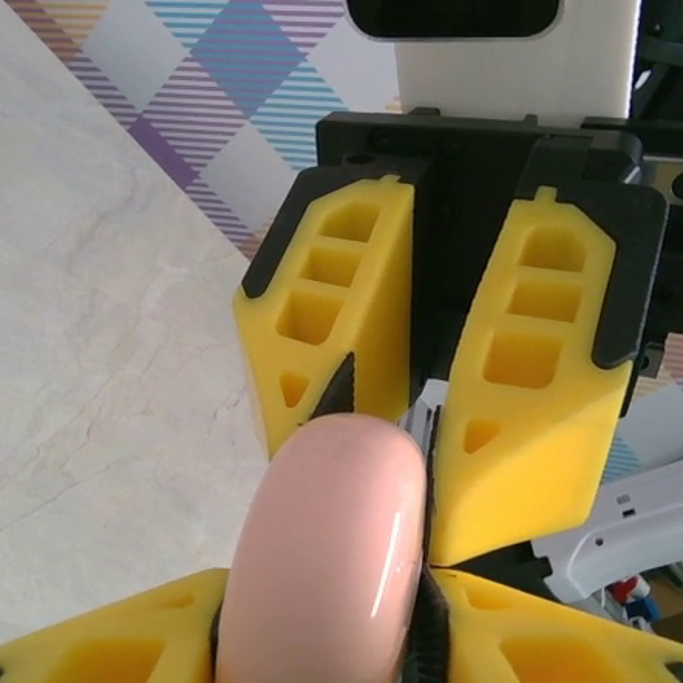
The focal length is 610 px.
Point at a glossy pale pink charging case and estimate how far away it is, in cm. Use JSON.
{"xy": [325, 543], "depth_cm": 6.4}
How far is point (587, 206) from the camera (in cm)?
10.6
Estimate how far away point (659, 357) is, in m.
0.150
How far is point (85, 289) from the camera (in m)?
0.449
